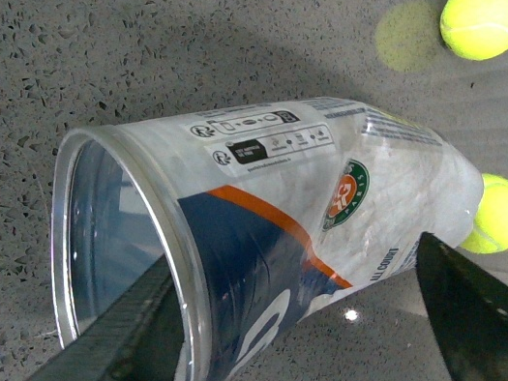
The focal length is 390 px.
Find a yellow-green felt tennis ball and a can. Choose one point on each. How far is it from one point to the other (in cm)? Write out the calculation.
Yellow-green felt tennis ball: at (484, 17), depth ≈ 30.1 cm
Can: at (280, 207), depth ≈ 9.9 cm
Offset in the image plane ≈ 21.2 cm
Depth offset = 30.1 - 9.9 = 20.2 cm
Distance = sqrt(offset in the image plane^2 + depth offset^2) = sqrt(21.2^2 + 20.2^2) = 29.3 cm
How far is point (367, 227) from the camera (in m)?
0.14
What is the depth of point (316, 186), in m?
0.11
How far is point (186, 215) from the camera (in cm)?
7.8
